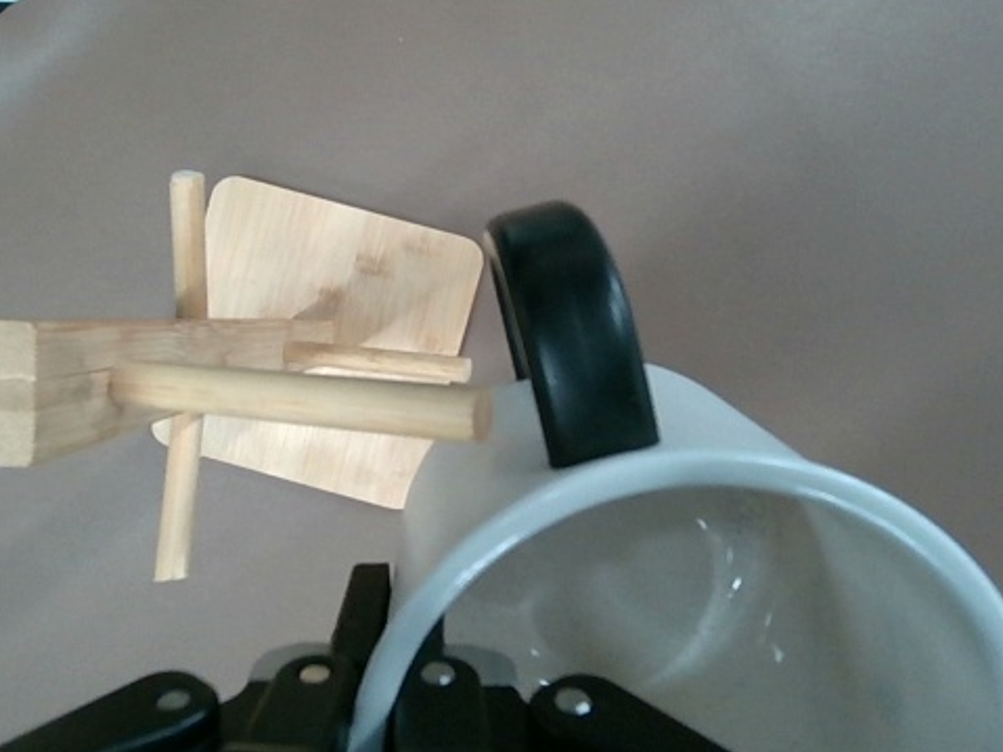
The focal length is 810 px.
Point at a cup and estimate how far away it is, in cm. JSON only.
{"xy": [706, 570], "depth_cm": 20.3}
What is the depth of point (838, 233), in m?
0.470
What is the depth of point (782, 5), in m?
0.469
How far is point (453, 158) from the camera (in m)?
0.474
